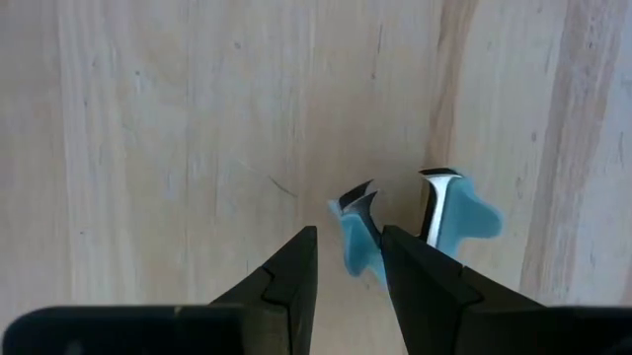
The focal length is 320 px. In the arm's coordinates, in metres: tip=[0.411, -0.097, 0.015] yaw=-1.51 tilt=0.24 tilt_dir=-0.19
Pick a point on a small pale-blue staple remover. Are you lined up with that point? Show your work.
Small pale-blue staple remover: pixel (453, 217)
Going straight down, the gripper lands at: (342, 226)
Gap right in the picture ≈ 0.043 m
Gap up in the picture ≈ 0.003 m
Picture right, in the arm's axes = (cos(yaw), sin(yaw)) = (cos(-1.51), sin(-1.51)) = (0.061, -0.998)
Picture up, in the arm's axes = (-sin(yaw), cos(yaw)) = (0.998, 0.061)
Move = gap right × picture right + gap up × picture up = 0.043 × (0.061, -0.998) + 0.003 × (0.998, 0.061) = (0.006, -0.043) m
New position = tip + move = (0.411, -0.097) + (0.006, -0.043) = (0.417, -0.140) m
Length of the move = √(0.006² + (-0.043)²) = 0.043 m
Lined up (within 0.02 m)? 0.043 ≥ 0.02, so no
